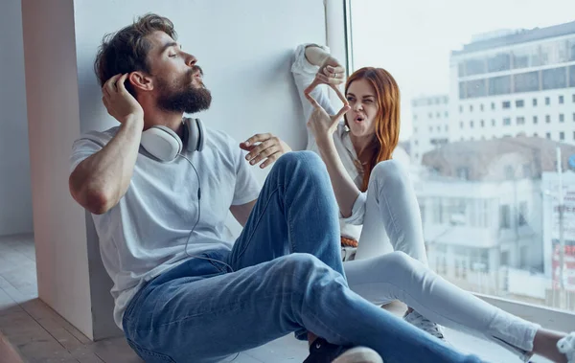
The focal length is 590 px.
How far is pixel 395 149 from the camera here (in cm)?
237

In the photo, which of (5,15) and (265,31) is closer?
(265,31)

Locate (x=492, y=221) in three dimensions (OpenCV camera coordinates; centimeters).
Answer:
(74, 14, 212)

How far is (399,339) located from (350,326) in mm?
94

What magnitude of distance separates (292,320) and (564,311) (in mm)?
1060

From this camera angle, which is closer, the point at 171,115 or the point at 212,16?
the point at 171,115

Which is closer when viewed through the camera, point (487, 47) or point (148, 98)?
point (148, 98)

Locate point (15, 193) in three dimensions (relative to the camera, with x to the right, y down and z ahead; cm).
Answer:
(-216, 10, 468)

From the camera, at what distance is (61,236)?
204cm

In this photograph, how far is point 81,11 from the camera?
1773mm

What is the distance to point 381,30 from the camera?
2490mm

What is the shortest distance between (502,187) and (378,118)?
0.50m

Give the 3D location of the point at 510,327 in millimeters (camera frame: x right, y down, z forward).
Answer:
(478, 312, 1263)

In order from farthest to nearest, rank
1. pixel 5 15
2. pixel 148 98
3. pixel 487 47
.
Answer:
pixel 5 15, pixel 487 47, pixel 148 98

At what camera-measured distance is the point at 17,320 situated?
203cm

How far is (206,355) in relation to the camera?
132 centimetres

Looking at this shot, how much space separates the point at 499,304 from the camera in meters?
2.02

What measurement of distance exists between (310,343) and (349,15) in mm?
1683

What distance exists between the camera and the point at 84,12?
178cm

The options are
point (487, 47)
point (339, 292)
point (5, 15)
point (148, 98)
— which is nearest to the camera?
point (339, 292)

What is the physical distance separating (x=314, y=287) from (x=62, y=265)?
4.03ft

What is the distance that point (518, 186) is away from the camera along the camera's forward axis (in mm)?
1991

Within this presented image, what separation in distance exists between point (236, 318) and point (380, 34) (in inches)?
64.9
